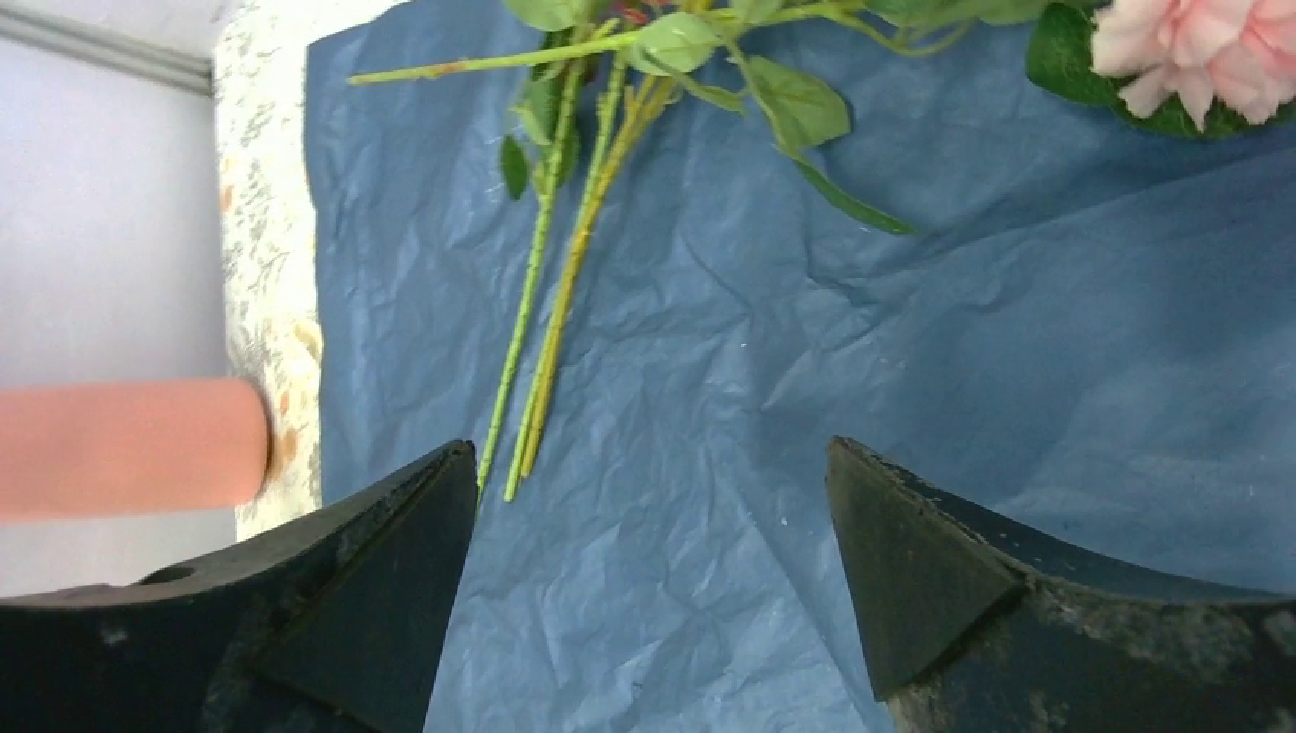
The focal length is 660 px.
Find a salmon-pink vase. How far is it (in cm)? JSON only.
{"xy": [119, 446], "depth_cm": 52.4}
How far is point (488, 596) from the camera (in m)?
0.374
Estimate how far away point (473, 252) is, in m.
0.376
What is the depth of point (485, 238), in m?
0.371
